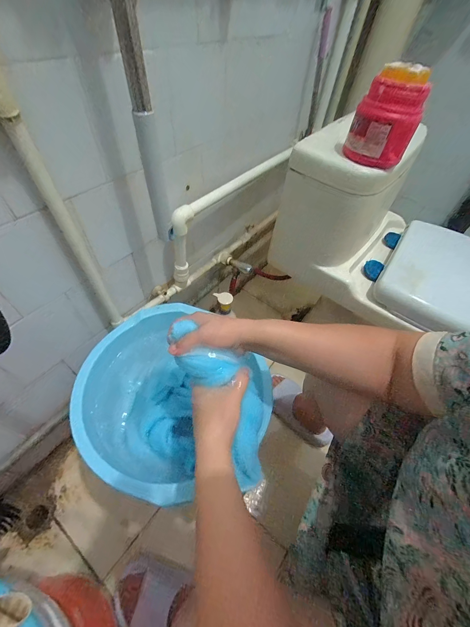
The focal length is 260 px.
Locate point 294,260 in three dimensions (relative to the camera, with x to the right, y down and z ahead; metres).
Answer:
(0.172, -0.154, 0.763)

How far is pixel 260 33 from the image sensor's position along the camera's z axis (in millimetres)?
631

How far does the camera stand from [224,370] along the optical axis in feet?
1.152

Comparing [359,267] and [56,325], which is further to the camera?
[359,267]

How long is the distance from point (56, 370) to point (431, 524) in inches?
25.54

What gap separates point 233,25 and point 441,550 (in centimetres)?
104.2

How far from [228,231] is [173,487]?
0.764m

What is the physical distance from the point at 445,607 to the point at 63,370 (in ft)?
2.159

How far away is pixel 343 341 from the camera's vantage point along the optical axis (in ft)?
1.169

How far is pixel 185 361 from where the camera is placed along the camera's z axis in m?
0.352

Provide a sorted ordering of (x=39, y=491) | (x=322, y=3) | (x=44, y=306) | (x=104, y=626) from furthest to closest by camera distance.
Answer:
1. (x=39, y=491)
2. (x=322, y=3)
3. (x=104, y=626)
4. (x=44, y=306)

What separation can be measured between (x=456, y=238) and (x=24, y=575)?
1.278 metres

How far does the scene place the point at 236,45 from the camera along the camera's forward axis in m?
0.706

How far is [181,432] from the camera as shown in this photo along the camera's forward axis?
482 millimetres

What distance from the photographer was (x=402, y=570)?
0.232m

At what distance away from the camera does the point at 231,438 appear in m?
0.310

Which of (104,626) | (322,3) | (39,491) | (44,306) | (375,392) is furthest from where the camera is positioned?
(39,491)

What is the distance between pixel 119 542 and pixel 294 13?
1.238 meters

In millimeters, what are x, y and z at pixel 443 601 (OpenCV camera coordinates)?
(151, 210, 192)

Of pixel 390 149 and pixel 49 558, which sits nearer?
pixel 390 149

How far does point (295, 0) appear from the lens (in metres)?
0.504

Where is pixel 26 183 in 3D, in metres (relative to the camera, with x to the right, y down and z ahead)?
(-0.271, -0.169, 0.342)
